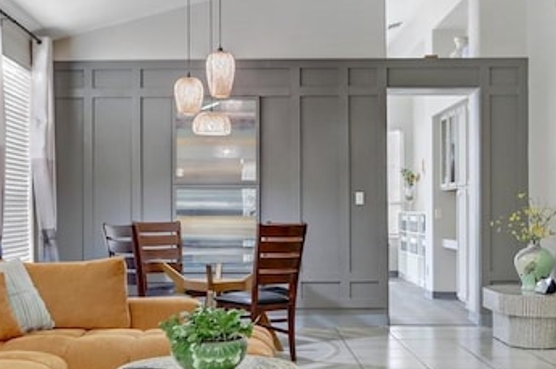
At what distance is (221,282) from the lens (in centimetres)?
506

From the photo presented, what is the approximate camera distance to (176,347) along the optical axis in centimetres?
291

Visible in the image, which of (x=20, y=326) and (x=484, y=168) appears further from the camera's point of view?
(x=484, y=168)

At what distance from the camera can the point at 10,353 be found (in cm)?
341

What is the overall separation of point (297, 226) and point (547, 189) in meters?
2.70

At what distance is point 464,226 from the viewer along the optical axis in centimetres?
820

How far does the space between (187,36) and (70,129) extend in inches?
57.3

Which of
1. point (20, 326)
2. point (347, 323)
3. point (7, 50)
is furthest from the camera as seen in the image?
point (347, 323)

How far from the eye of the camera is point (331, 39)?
282 inches

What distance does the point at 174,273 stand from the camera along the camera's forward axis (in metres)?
5.06

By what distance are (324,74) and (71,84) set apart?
245 centimetres

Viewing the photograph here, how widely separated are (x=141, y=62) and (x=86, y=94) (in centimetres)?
62

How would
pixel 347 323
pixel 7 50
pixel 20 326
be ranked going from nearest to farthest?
pixel 20 326 < pixel 7 50 < pixel 347 323

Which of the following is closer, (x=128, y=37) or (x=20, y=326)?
(x=20, y=326)

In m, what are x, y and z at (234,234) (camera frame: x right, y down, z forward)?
(-0.42, 0.48, 7.02)

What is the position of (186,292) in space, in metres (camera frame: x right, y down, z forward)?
(-0.68, 0.80, 5.38)

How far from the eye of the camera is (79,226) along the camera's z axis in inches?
276

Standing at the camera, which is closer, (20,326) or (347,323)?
(20,326)

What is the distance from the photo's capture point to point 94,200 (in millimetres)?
7033

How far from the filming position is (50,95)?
6.68m

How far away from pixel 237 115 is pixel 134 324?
311 cm

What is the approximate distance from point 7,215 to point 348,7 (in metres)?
3.73

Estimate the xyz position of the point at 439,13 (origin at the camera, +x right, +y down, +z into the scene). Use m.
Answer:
(2.04, -2.16, 9.36)
